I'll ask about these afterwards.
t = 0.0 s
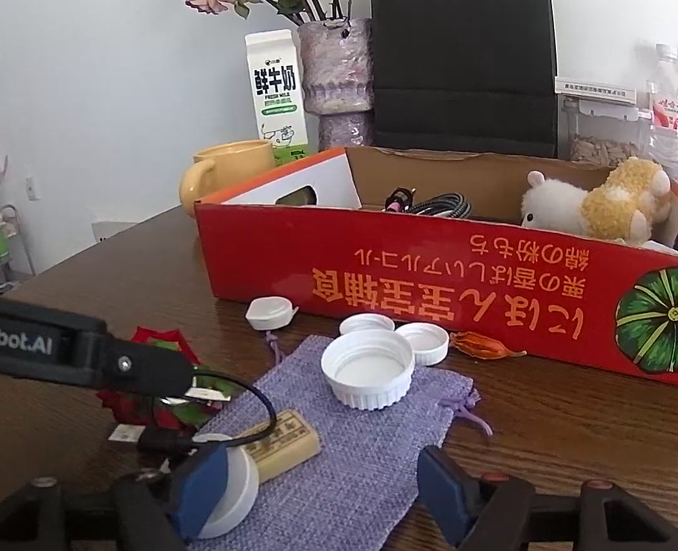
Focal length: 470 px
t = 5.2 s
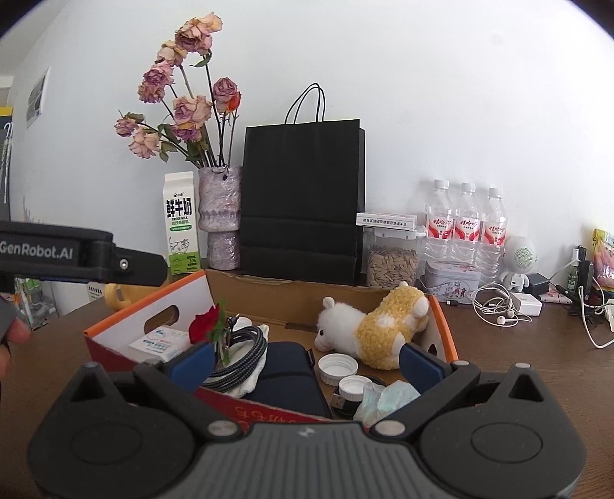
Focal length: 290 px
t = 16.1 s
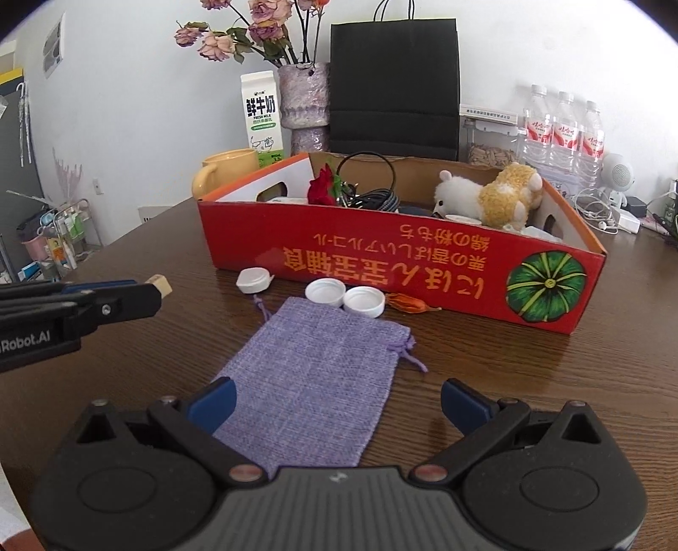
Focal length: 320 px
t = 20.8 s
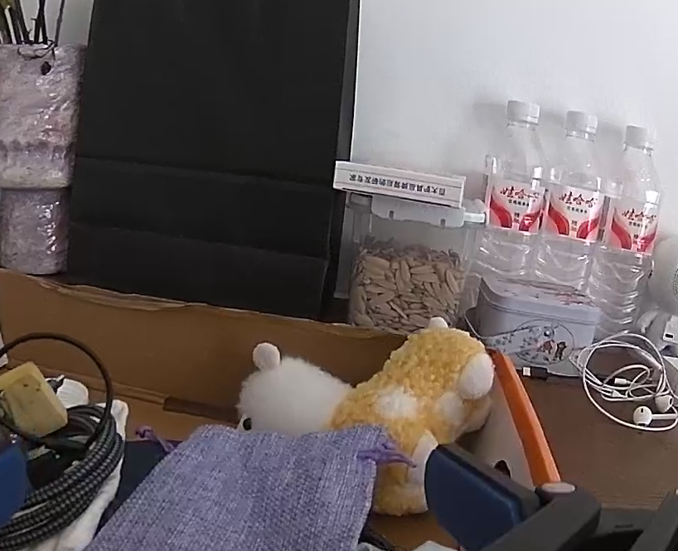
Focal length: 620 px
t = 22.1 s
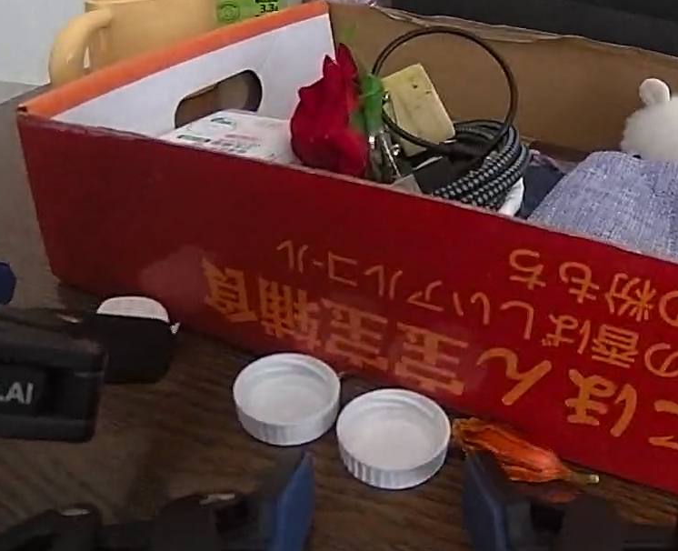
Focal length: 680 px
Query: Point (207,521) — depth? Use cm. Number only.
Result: 8.6
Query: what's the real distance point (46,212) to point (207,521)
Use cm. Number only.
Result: 18.2
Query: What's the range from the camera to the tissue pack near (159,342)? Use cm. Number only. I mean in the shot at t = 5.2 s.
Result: 26.0
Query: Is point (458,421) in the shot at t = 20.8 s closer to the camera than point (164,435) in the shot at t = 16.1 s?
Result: No
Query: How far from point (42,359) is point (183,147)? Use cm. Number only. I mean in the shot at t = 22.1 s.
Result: 8.3
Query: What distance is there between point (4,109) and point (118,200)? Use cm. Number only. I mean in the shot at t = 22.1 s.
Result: 33.9
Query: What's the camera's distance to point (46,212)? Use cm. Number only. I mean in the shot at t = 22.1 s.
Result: 23.3
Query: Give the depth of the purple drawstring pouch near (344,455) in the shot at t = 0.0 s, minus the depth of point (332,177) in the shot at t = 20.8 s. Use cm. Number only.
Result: -33.8
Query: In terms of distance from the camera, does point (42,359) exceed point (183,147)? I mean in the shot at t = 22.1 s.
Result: No
